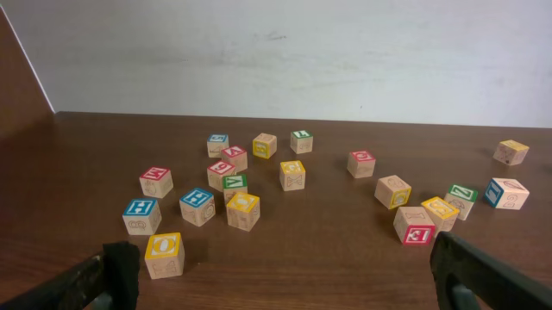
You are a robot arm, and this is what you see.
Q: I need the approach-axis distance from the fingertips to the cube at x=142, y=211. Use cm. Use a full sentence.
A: The fingertips would come level with the cube at x=142, y=211 after a forward move of 18.3 cm.
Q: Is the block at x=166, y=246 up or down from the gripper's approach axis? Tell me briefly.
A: Move the gripper down.
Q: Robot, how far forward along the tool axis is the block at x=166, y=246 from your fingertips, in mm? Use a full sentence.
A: For the fingertips to be even with the block at x=166, y=246, the arm must advance 134 mm.
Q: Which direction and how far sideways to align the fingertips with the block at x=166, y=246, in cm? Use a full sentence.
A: Measured sideways from the fingers, the position of the block at x=166, y=246 is 10.7 cm left.
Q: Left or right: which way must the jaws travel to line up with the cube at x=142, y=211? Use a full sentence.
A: With the gripper as reference, the cube at x=142, y=211 sits to the left.
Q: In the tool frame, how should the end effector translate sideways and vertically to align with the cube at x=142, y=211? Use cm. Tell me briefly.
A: It's 15.0 cm left and 12.3 cm down.
